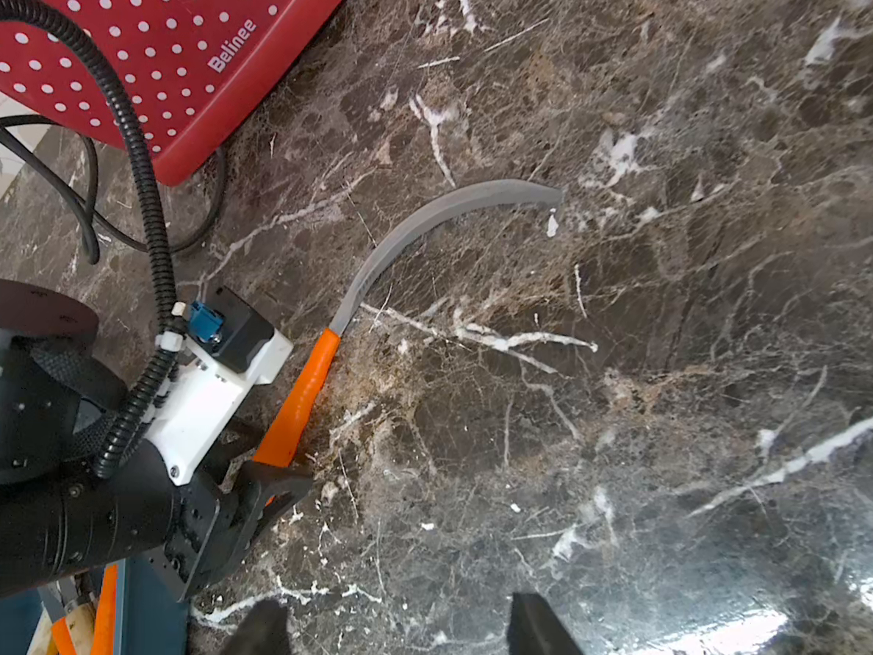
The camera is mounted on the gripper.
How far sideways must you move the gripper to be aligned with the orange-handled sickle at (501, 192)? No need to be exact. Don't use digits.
Right by six centimetres.
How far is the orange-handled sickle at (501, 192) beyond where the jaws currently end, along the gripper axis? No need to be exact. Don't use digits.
Twenty-four centimetres.
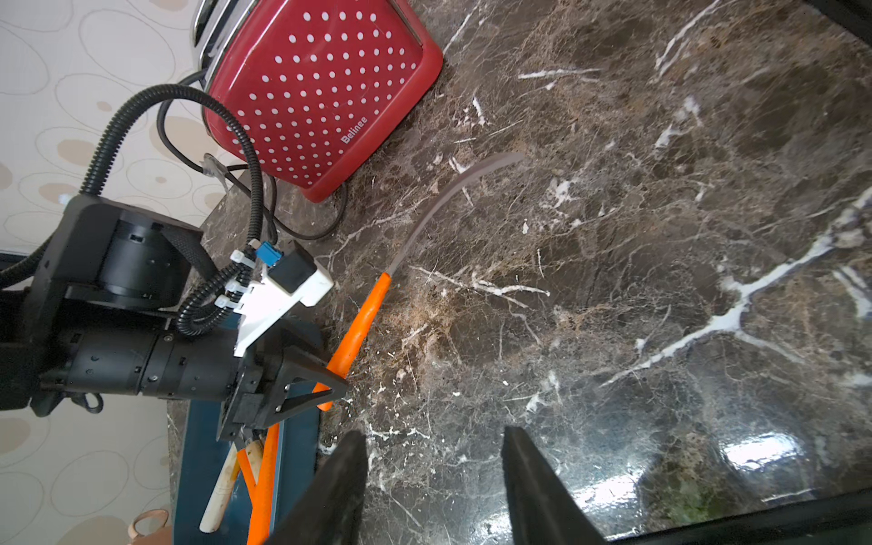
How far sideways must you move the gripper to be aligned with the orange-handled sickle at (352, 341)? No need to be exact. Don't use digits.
Left by nine centimetres.
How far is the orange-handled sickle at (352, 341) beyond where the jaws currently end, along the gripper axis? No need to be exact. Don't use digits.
Nineteen centimetres.
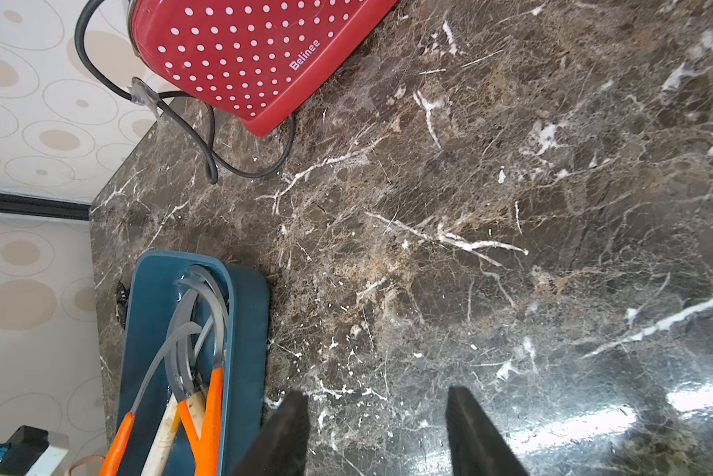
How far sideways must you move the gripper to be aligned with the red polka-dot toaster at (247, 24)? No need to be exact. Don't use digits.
Left by thirteen centimetres.
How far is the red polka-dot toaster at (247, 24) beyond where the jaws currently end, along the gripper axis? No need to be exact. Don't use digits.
Twenty-nine centimetres.
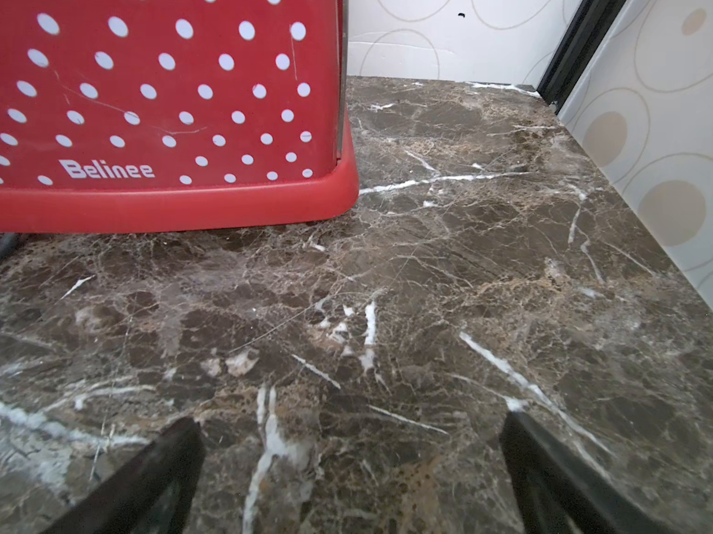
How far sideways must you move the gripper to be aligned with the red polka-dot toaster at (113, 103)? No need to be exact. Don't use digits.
Left by eleven centimetres.
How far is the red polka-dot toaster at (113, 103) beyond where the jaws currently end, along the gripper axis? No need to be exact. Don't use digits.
Nine centimetres.
